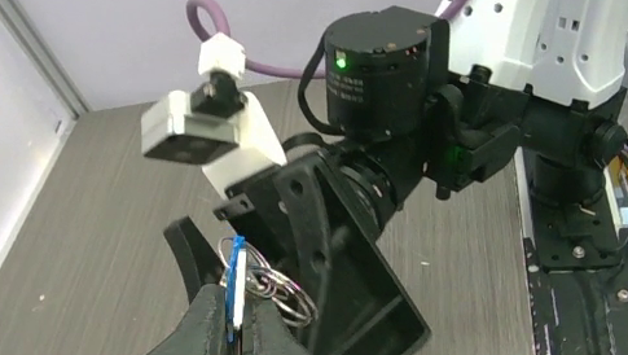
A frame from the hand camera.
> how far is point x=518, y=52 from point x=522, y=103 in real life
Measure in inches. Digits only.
1.4
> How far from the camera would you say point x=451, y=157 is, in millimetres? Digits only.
366
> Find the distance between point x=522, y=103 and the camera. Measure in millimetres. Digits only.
394
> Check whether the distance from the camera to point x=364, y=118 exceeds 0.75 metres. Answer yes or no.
No
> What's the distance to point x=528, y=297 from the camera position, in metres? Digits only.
0.555
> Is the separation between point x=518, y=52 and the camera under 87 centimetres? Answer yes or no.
Yes
